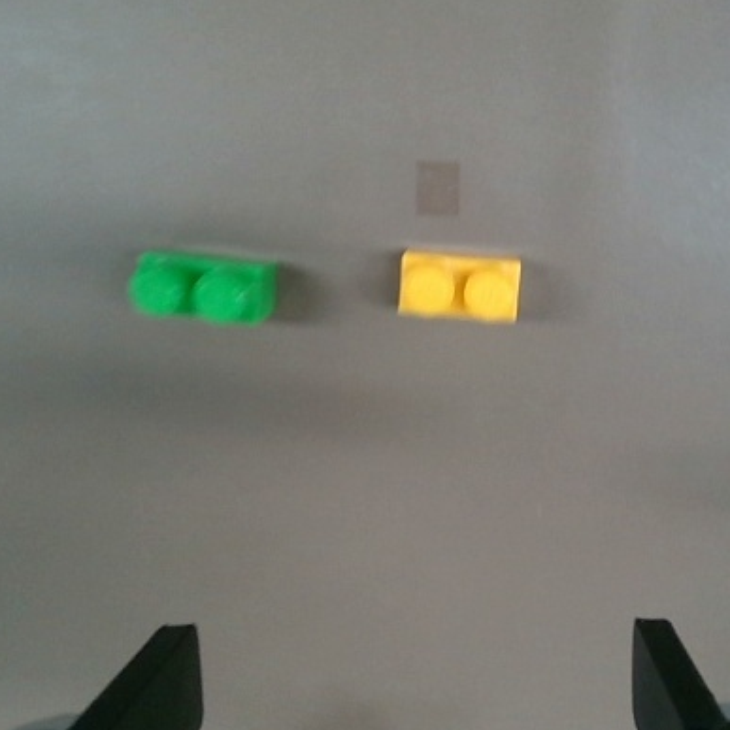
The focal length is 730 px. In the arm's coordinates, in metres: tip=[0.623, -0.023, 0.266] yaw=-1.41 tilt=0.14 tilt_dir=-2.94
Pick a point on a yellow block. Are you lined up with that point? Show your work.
Yellow block: at (449, 285)
Where the gripper would land: (445, 357)
Error right in the image ≈ 0.005 m
Error up in the image ≈ 0.050 m
Image right, in the arm's axes = (cos(yaw), sin(yaw)) = (cos(-1.41), sin(-1.41)) = (0.160, -0.987)
Image up, in the arm's axes = (-sin(yaw), cos(yaw)) = (0.987, 0.160)
Move = error right × image right + error up × image up = 0.005 × (0.160, -0.987) + 0.050 × (0.987, 0.160) = (0.050, 0.003) m
Goal = tip + move = (0.623, -0.023) + (0.050, 0.003) = (0.673, -0.020) m
Distance to move = √(0.050² + 0.003²) = 0.050 m
Lined up (within 0.02 m)? 0.050 ≥ 0.02, so no
